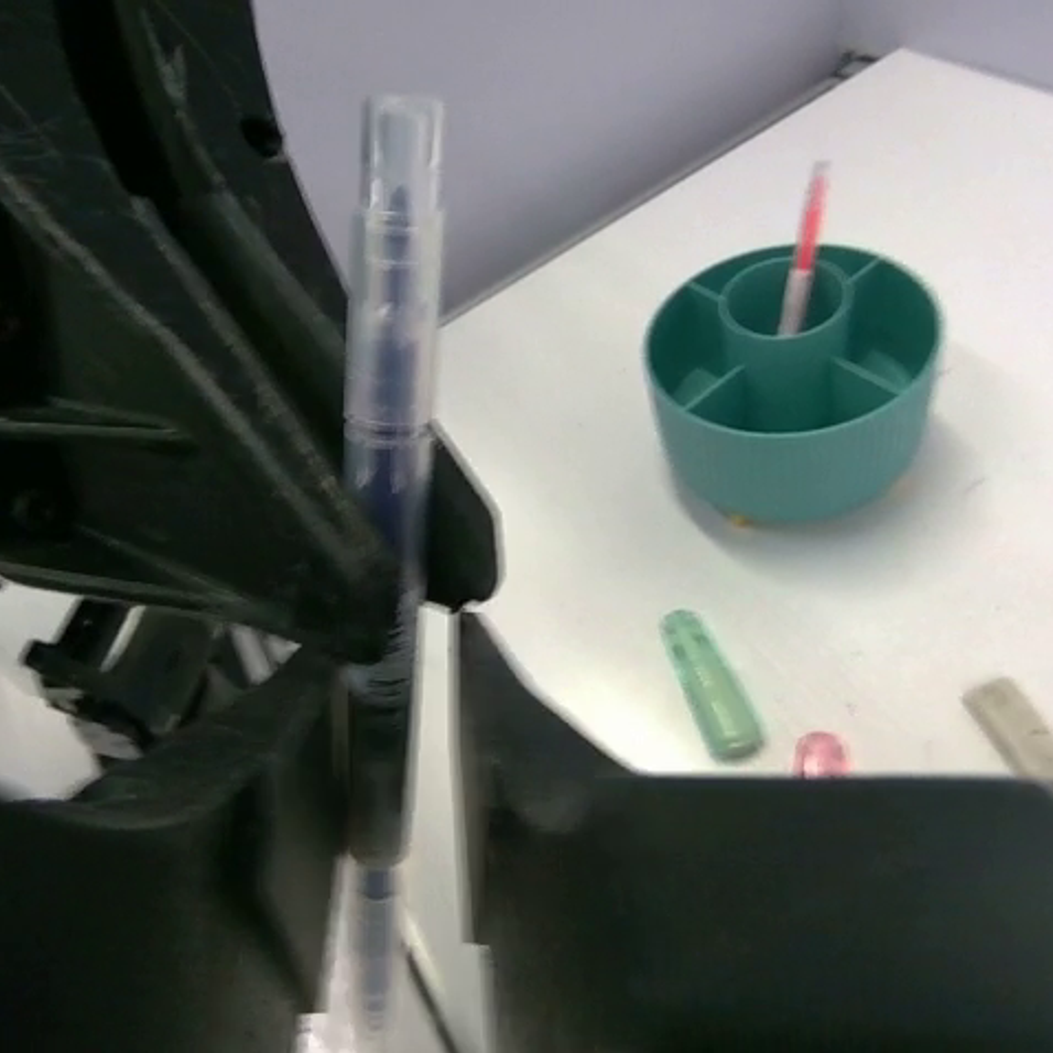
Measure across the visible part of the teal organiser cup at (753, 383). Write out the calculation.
Physical size ≈ 14.4 cm
Edges: (650, 383), (932, 383)
Apparent size = 932 - 650 = 282 px
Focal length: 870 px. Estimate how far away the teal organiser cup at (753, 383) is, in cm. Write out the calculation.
Distance from the camera = focal length * physical size / apparent size = 870 * 14.4 / 282 = 44.4 cm
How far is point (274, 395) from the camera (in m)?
0.106
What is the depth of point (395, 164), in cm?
8.5
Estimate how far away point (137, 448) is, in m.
0.120
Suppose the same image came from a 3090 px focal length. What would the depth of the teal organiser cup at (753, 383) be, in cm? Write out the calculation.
Distance from the camera = focal length * physical size / apparent size = 3090 * 14.4 / 282 = 157.8 cm
